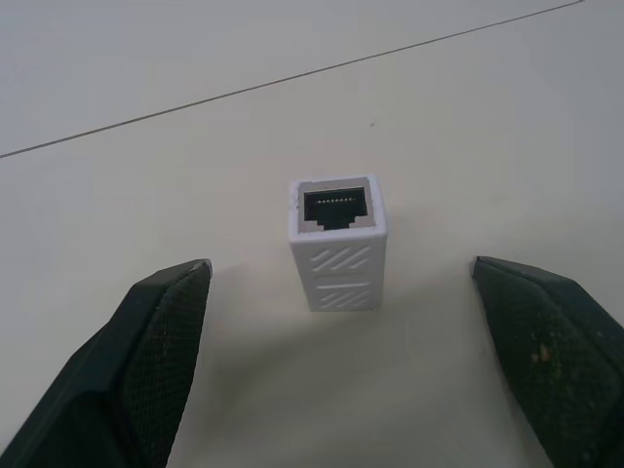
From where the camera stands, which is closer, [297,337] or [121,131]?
[297,337]

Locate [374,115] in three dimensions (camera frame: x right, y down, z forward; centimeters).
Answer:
(2.5, -4.9, 15.5)

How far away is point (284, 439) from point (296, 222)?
0.050 meters

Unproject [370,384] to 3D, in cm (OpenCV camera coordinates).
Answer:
(1.5, 3.7, 9.5)

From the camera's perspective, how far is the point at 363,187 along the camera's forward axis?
91mm

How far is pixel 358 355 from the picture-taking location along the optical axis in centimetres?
10.0

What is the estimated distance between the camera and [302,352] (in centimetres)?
10.0

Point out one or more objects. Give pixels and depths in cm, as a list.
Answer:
- white coupler [338,241]: 8.4 cm

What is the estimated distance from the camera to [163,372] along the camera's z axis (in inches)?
2.70

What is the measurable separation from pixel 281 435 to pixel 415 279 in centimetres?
5.4

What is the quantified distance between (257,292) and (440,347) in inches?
2.00

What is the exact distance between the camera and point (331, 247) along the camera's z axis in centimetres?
8.6

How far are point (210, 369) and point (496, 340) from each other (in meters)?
0.069

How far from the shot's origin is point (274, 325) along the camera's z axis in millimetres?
104

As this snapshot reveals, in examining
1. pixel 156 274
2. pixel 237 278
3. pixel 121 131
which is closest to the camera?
pixel 156 274

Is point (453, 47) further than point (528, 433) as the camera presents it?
Yes

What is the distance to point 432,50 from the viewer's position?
179mm

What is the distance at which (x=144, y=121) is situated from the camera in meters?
0.170
